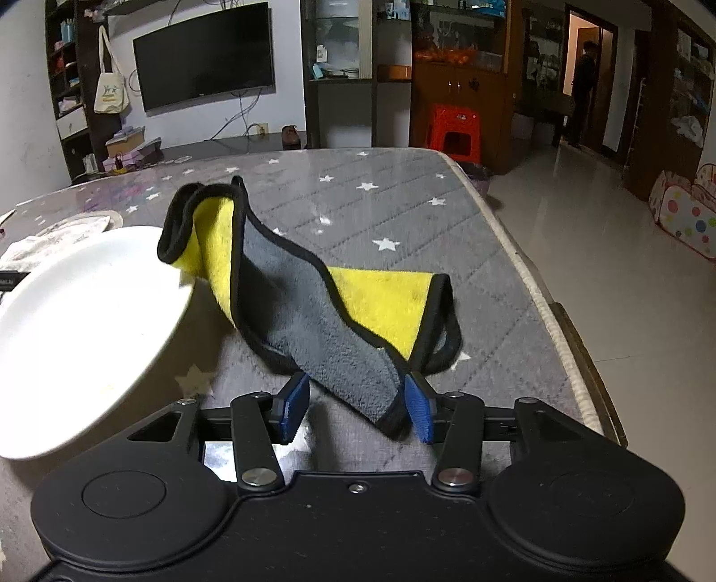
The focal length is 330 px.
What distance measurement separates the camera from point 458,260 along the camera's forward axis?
11.07 inches

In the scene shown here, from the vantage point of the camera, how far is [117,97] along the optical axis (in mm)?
1704

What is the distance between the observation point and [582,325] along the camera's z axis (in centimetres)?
114.6

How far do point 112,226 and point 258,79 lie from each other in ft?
6.897

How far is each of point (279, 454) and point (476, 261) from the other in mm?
222

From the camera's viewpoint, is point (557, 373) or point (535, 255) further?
point (535, 255)

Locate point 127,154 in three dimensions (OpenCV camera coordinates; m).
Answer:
(-1.631, -0.999, 1.772)

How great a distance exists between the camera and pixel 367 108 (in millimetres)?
1940

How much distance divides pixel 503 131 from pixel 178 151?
94.75 inches

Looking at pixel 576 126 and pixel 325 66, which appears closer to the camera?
pixel 325 66

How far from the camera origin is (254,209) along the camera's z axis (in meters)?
0.362

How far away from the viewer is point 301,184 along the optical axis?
16.36 inches

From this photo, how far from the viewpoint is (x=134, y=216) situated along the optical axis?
37.5cm

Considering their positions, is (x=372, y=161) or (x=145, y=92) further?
(x=145, y=92)

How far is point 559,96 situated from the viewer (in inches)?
123.16

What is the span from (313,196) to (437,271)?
19.0 centimetres

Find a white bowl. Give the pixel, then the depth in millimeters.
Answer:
[80, 323], 212 millimeters

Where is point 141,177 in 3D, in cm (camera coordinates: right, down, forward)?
(-41.3, -22.5, 50.5)
